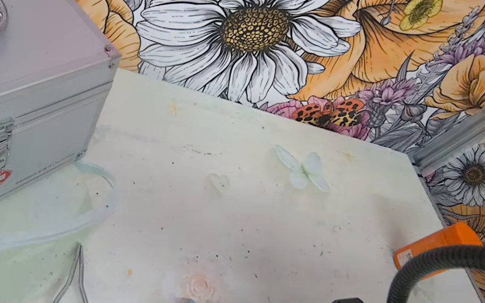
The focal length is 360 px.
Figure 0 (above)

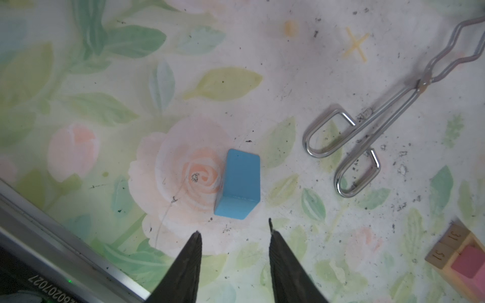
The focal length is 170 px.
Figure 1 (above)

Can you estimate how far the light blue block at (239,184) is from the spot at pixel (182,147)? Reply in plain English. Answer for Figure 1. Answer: Estimated: 5.4 cm.
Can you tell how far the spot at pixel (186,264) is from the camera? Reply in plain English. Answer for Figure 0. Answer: It's roughly 43.4 cm from the lens.
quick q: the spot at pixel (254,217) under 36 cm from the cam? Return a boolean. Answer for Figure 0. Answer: False
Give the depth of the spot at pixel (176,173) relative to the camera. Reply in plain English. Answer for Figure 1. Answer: Depth: 14.1 cm.
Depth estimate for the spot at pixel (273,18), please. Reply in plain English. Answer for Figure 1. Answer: Approximately 14.1 cm.
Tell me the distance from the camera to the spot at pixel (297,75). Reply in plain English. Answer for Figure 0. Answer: About 67.1 cm.
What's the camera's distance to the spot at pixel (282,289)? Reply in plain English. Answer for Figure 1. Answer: It's 7.7 cm away.
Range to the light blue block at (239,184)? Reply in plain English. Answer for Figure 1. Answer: Looks like 12.6 cm.
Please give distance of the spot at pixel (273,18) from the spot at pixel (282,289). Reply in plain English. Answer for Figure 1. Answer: roughly 17.2 cm
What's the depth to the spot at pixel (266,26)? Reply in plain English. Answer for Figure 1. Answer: It's roughly 14.0 cm from the lens.
